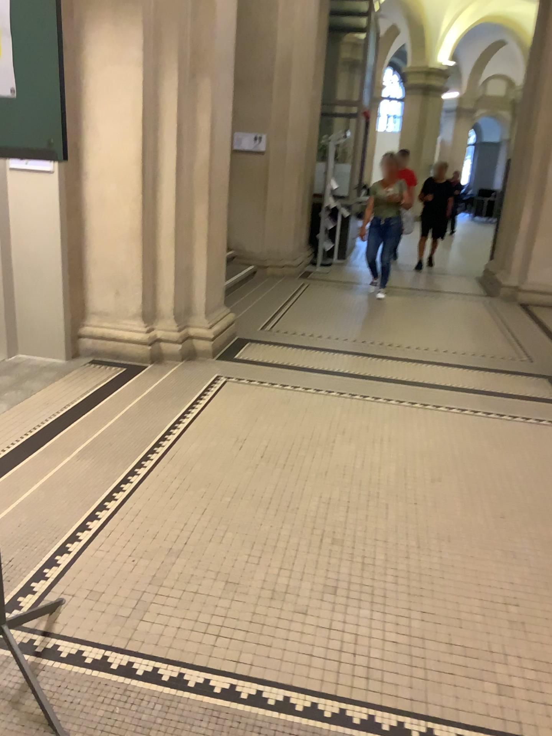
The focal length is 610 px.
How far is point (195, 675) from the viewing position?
180 centimetres

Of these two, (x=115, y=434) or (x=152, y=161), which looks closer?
(x=115, y=434)

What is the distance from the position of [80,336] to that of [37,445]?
1.52m

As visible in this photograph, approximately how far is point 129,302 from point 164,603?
9.23ft

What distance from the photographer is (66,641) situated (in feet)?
6.19

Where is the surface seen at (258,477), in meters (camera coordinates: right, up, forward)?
(-0.08, -0.57, 2.97)

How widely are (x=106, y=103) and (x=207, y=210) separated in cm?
98

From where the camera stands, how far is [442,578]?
7.59 ft

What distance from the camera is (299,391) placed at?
418cm

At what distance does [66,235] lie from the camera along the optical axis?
425 cm

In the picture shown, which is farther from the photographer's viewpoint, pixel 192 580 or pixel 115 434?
pixel 115 434

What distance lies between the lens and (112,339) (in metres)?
4.50

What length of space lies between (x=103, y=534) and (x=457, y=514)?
5.05ft

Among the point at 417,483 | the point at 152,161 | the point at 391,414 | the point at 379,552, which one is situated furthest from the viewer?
the point at 152,161

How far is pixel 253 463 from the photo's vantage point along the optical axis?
3113 mm

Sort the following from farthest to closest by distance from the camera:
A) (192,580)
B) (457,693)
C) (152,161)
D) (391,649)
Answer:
(152,161), (192,580), (391,649), (457,693)

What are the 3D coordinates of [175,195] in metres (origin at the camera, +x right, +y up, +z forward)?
(-0.71, 1.17, 4.36)

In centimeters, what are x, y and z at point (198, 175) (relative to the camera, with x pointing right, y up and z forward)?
(-56, 135, 446)

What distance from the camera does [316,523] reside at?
8.61 feet

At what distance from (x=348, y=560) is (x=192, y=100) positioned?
3.34m

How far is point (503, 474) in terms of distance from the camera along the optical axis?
3178 mm

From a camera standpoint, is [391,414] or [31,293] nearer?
[391,414]

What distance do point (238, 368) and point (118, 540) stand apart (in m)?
2.28
